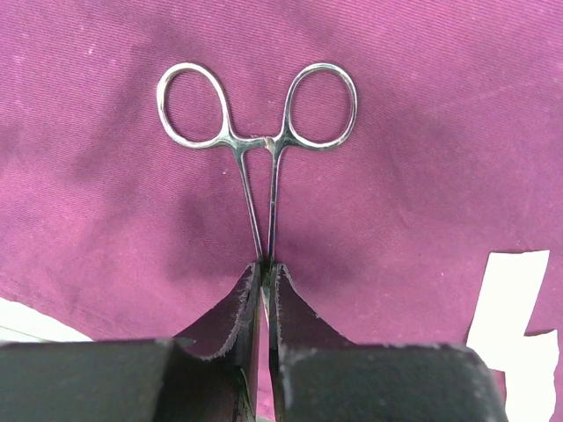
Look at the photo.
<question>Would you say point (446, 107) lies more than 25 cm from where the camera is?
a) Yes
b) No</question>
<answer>b</answer>
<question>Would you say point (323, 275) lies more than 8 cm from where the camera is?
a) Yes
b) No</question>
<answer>a</answer>
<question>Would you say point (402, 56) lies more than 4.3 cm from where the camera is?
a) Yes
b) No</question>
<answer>a</answer>
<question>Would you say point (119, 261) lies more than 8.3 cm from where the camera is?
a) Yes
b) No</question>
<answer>a</answer>
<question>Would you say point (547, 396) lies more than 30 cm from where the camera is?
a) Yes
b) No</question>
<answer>b</answer>
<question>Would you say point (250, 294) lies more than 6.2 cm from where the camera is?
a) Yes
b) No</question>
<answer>a</answer>
